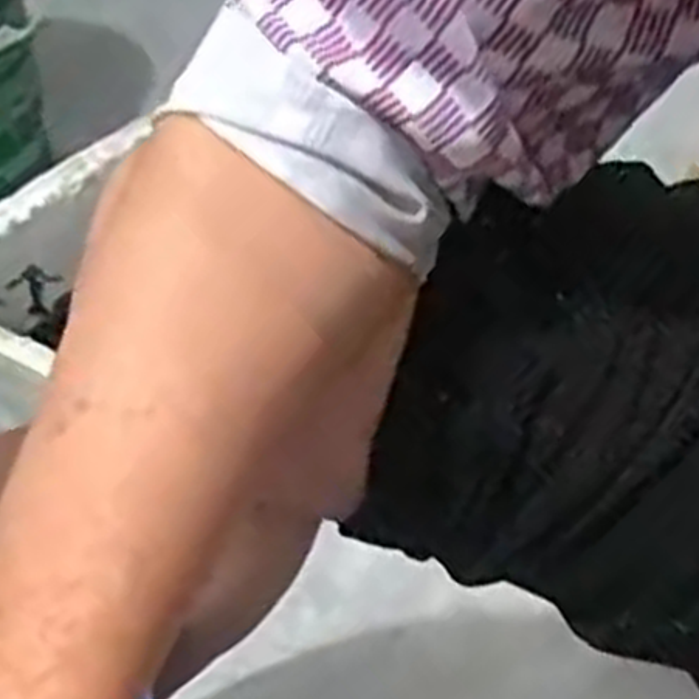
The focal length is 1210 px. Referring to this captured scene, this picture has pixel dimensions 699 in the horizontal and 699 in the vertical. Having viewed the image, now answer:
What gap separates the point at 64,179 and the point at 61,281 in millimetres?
79

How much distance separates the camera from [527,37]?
29.5cm

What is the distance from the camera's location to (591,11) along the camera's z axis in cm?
29.3

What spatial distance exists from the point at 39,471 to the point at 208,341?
0.051 metres

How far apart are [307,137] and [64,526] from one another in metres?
0.112

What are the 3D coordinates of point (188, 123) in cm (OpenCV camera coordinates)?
(-4.1, -5.6, 31.4)

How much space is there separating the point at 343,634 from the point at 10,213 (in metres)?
0.402

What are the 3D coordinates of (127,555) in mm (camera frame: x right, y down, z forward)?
(-50, 46, 269)

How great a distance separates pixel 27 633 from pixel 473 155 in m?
0.159

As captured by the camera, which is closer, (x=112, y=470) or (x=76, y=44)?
(x=112, y=470)

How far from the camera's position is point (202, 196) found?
0.308 m

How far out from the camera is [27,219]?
3.044 feet

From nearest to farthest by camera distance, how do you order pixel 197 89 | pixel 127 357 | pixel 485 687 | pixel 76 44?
1. pixel 127 357
2. pixel 197 89
3. pixel 485 687
4. pixel 76 44

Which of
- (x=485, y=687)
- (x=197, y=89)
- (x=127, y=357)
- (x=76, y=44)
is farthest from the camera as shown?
(x=76, y=44)

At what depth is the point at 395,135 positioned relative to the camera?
31.2 centimetres

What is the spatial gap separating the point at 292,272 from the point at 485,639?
0.519 meters

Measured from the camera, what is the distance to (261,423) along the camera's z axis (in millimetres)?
302

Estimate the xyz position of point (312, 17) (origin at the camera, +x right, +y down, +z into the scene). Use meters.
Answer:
(-0.009, -0.081, 0.309)

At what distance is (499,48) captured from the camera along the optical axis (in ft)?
0.977

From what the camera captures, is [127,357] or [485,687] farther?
[485,687]

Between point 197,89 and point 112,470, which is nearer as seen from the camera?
point 112,470

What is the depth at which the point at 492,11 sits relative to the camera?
0.291 meters

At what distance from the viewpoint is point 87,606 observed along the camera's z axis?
0.261m
